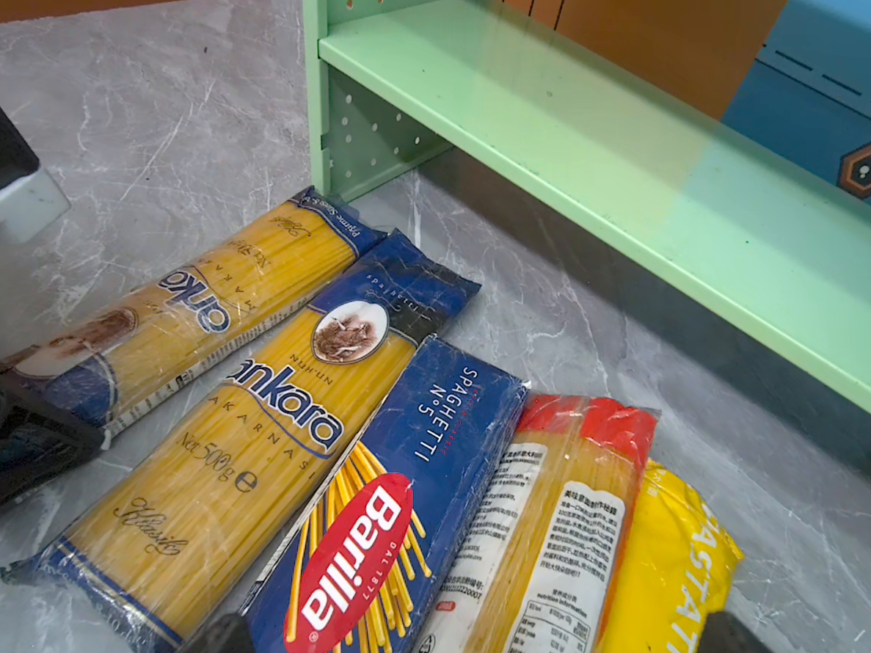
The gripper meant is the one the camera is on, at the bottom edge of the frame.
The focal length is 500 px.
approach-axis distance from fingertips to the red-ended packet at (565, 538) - 11.2 cm
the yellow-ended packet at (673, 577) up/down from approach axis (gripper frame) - 12.3 cm down
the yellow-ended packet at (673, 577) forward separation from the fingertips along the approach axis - 11.6 cm
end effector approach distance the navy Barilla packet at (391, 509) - 11.6 cm
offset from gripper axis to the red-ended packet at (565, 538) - 4.2 cm right, 9.3 cm down
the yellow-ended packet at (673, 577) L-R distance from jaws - 10.1 cm right
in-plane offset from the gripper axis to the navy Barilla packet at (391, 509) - 4.1 cm left, 7.8 cm down
